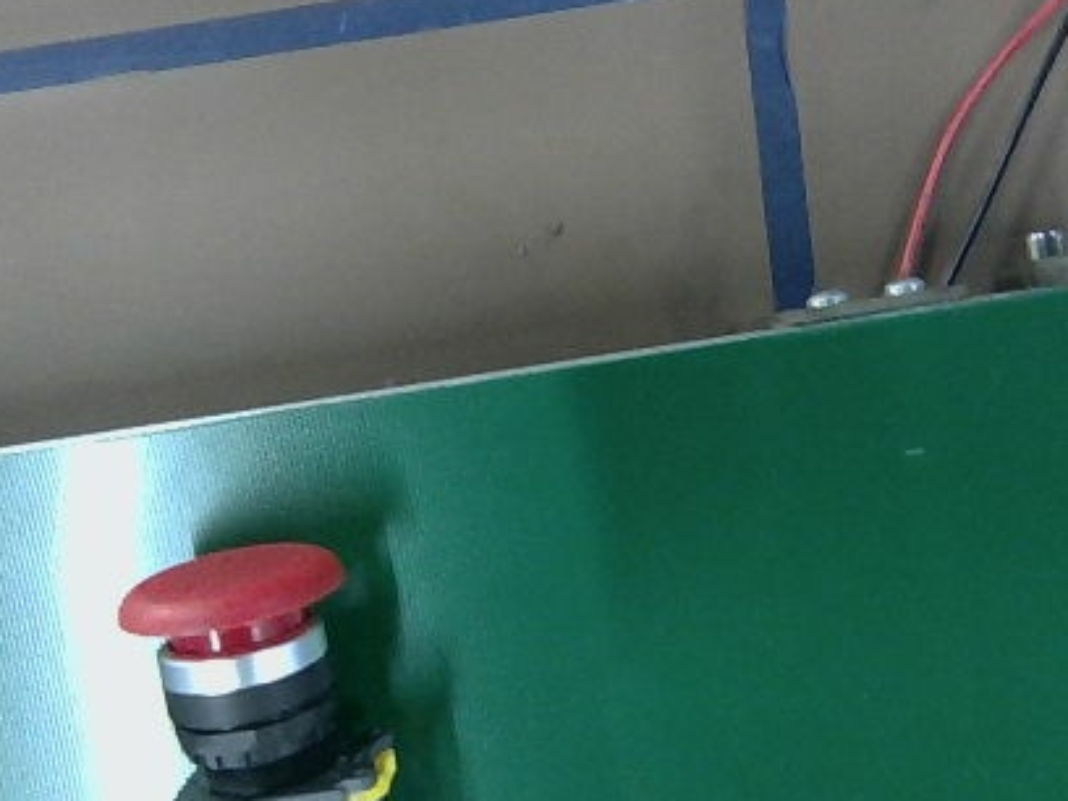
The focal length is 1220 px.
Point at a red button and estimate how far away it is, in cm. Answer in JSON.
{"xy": [229, 603], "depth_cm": 20.8}
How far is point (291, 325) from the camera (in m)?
0.299
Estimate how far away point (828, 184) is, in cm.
28.9
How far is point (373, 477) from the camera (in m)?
0.230
